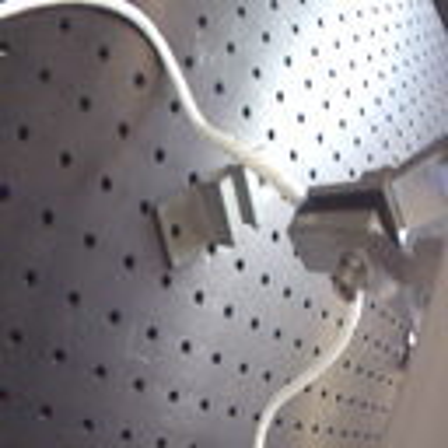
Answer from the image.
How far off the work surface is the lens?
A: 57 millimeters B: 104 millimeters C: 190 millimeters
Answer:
C
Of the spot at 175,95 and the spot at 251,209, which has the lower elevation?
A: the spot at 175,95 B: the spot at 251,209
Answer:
A
